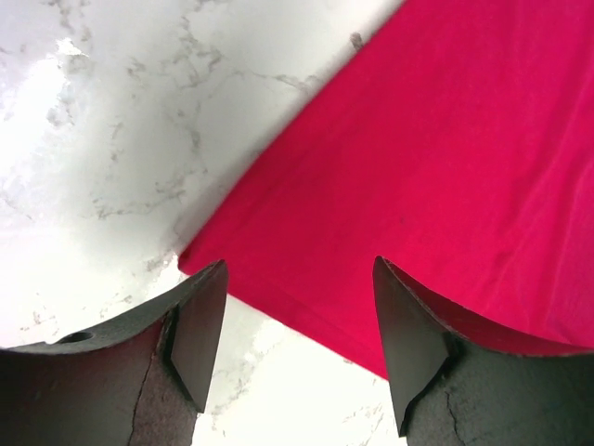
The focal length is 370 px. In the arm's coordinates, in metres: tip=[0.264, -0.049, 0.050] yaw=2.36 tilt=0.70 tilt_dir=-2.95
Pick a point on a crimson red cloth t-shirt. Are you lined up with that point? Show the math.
Crimson red cloth t-shirt: at (440, 158)
Where the gripper would land if lowered vertically: (264, 239)
Error right in the picture: about 0.110 m
Error up in the picture: about 0.034 m
Picture right, in the arm's axes = (cos(yaw), sin(yaw)) = (cos(2.36), sin(2.36)) = (-0.710, 0.704)
Picture up, in the arm's axes = (-sin(yaw), cos(yaw)) = (-0.704, -0.710)
Move = error right * picture right + error up * picture up = 0.110 * (-0.710, 0.704) + 0.034 * (-0.704, -0.710) = (-0.102, 0.053) m
Target = tip + move = (0.264, -0.049) + (-0.102, 0.053) = (0.162, 0.004) m
Length of the move = sqrt((-0.102)^2 + 0.053^2) = 0.115 m
Lined up (within 0.02 m)? 0.115 >= 0.02, so no
